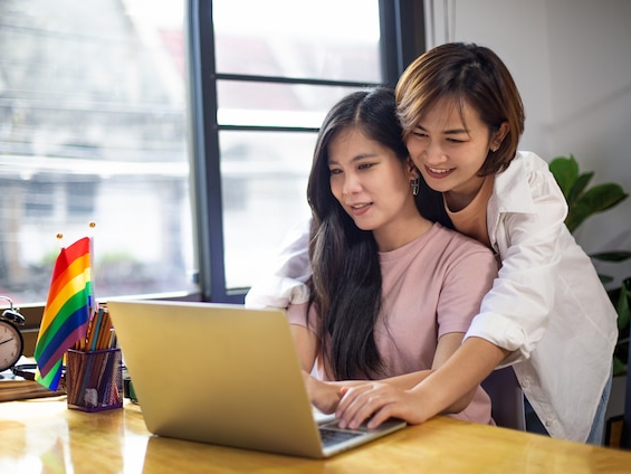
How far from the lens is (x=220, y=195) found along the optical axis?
3.01 meters

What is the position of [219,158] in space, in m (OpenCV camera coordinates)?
(-0.33, -0.27, 3.01)

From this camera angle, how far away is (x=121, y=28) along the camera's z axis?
2.95 meters

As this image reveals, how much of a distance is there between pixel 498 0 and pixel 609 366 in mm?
2065

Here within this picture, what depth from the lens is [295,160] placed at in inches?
129

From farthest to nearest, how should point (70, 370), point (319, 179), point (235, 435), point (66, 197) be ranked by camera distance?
point (66, 197), point (319, 179), point (70, 370), point (235, 435)

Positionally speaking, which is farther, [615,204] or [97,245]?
[615,204]

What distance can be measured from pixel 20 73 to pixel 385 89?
1409 mm

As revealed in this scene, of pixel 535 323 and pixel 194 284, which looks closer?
pixel 535 323

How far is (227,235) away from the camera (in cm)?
313

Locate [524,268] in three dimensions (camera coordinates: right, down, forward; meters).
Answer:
(0.37, 0.06, 1.56)

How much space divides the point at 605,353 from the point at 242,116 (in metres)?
1.66

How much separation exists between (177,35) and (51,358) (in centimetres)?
179

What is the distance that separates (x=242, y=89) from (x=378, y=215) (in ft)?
4.93

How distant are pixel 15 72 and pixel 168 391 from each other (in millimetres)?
1869

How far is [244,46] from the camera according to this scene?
10.4 feet

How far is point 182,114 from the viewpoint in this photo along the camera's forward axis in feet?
10.0

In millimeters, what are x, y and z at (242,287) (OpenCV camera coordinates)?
(-261, 183, 3136)

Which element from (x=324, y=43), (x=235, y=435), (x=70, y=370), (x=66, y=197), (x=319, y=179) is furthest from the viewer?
(x=324, y=43)

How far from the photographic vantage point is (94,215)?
2.87m

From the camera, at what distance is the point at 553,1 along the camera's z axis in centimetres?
369

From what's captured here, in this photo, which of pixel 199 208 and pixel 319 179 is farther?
pixel 199 208

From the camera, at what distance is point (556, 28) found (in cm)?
369
